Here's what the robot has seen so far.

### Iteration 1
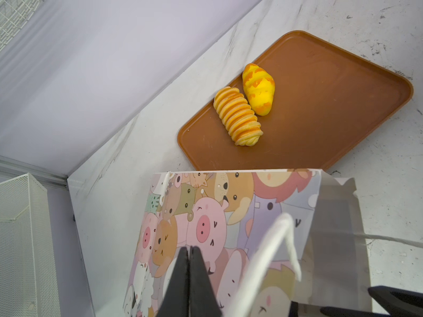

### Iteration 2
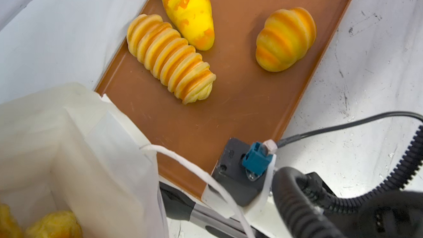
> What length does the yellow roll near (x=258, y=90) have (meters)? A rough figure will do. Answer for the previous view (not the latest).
0.12
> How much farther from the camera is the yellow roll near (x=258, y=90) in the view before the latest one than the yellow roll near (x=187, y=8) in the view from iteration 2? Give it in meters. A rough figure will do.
0.08
